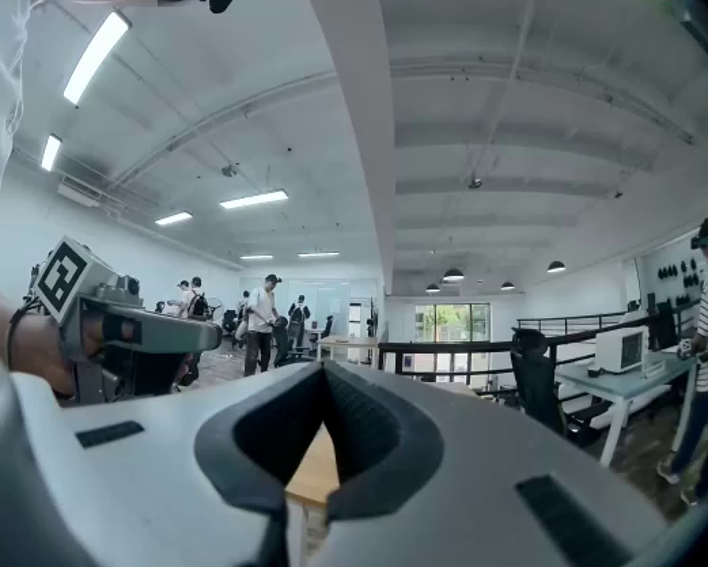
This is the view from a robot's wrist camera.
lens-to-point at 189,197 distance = 11.4 ft
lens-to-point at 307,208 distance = 14.5 ft
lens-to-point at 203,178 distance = 9.7 ft
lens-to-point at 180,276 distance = 13.8 ft
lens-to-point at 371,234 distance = 19.3 ft
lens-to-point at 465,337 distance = 19.9 ft
